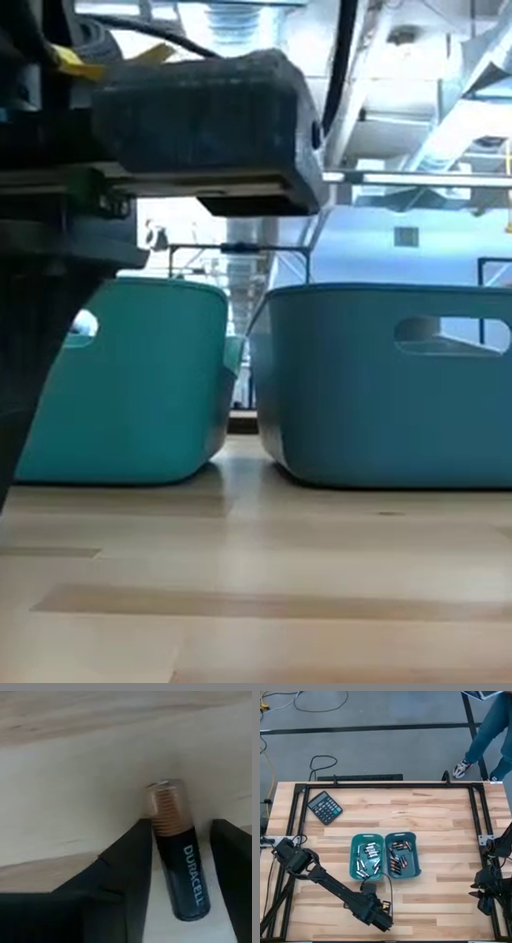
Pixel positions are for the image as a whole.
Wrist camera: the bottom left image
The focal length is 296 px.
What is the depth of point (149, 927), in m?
0.105
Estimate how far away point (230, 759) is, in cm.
9.0
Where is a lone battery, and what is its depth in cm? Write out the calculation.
Location: (178, 854)
Edges: (162, 780), (195, 920)
Size in the image = √((195 - 162)² + (920 - 780)²) = 144 px
Real size ≈ 4.7 cm
Depth = focal length · real size / size in the image = 296 · 4.7 / 144 = 9.7 cm
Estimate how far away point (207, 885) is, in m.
0.101
